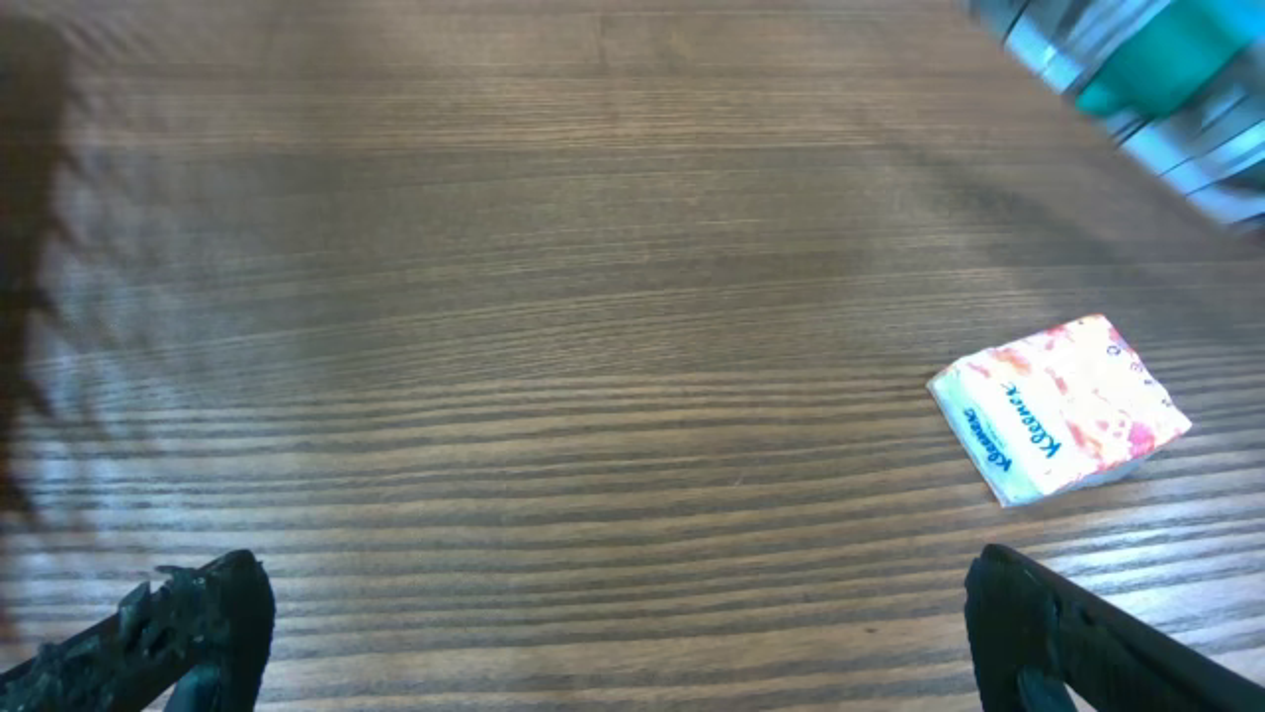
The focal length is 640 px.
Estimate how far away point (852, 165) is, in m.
0.317
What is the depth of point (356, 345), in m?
0.238
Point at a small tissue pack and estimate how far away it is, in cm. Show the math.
Position in the image: (1060, 412)
Edges: (1015, 342), (1106, 479)
Apparent size = √((1106 - 1015)² + (479 - 342)²) = 164 px
Real size ≈ 5.6 cm
Depth = focal length · real size / apparent size = 640 · 5.6 / 164 = 21.9 cm
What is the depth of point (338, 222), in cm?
26.4
